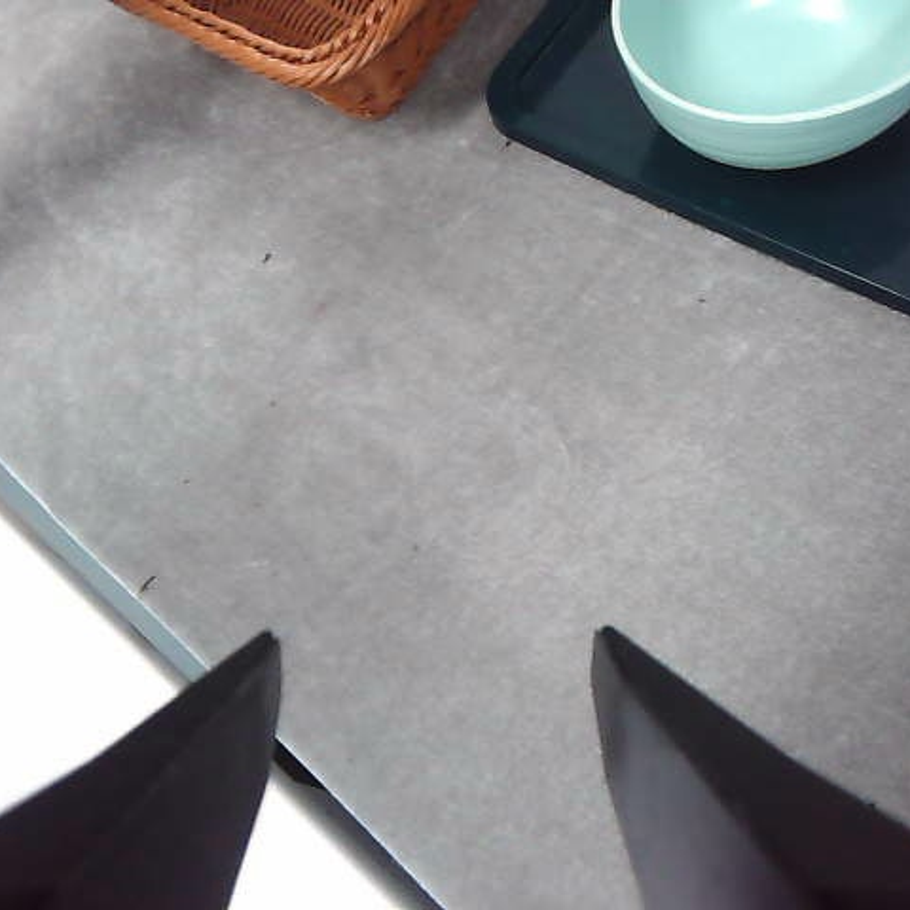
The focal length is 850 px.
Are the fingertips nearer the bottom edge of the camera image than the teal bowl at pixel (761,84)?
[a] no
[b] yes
[b]
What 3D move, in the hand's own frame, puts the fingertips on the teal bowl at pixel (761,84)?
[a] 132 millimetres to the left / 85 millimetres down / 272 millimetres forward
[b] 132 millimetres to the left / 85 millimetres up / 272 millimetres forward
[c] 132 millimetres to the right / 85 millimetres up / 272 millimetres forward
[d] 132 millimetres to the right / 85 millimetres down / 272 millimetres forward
[c]
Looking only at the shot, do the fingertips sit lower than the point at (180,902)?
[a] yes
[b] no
[b]
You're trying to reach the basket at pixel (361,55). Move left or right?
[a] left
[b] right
[a]
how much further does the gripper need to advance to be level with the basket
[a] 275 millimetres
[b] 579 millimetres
[a]
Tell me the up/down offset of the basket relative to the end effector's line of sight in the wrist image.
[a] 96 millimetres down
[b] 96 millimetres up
[b]
